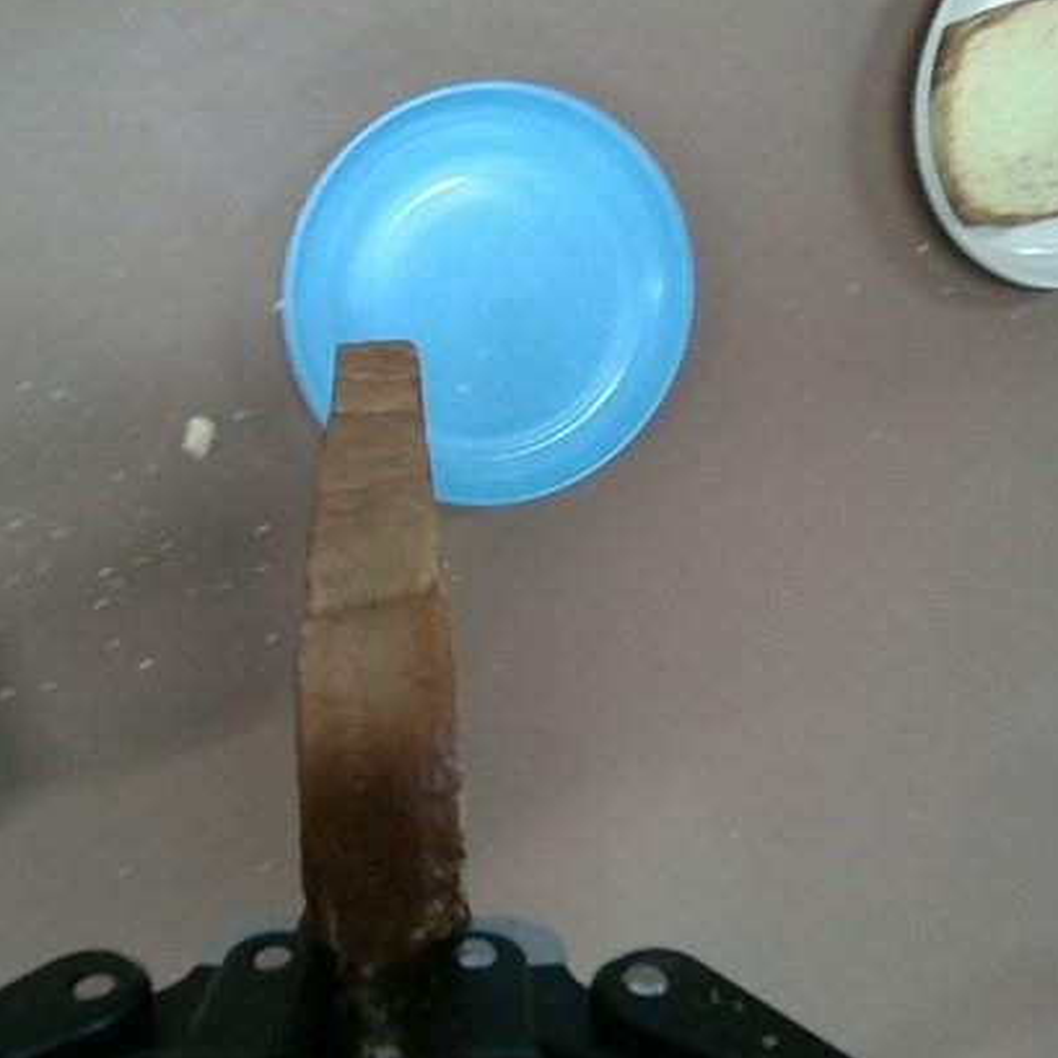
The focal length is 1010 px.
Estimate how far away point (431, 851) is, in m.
0.123
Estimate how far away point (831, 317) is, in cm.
54.0
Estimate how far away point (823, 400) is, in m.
0.553
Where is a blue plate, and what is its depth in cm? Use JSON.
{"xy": [493, 224], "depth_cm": 48.2}
